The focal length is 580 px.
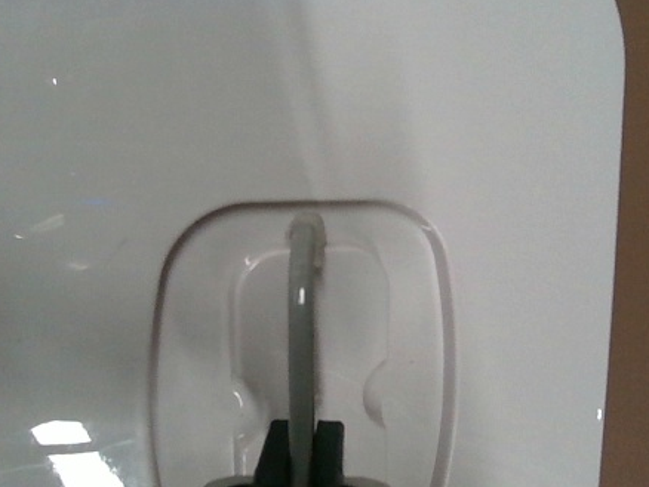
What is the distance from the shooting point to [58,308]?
14.9cm

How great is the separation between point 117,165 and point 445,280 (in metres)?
0.099

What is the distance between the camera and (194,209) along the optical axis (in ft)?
0.510

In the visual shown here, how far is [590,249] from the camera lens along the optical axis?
0.619ft

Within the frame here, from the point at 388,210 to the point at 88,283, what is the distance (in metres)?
0.085

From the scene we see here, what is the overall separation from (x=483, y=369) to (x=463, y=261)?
37 millimetres

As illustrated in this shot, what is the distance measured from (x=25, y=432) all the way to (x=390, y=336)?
0.103m

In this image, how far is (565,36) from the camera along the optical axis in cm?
24.2

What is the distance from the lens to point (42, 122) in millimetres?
179

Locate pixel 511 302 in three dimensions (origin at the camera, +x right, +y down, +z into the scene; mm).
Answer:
(61, 19, 185)

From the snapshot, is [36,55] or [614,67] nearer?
[36,55]

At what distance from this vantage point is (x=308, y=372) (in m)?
0.120

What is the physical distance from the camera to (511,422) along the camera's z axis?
19.2cm

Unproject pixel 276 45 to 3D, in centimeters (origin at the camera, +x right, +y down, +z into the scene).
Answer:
(-1.4, -5.6, 16.5)

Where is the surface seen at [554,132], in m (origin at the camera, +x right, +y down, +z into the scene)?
(0.093, -0.045, 0.229)

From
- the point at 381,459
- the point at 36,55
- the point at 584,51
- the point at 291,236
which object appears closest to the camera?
the point at 291,236

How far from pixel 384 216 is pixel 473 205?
0.031 metres

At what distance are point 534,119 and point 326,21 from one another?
8.8cm

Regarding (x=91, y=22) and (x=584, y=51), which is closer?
(x=91, y=22)

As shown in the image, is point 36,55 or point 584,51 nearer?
point 36,55

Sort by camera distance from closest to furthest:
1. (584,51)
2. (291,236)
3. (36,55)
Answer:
(291,236) → (36,55) → (584,51)

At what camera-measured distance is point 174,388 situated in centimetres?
15.6

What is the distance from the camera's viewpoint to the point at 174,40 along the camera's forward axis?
0.538 feet
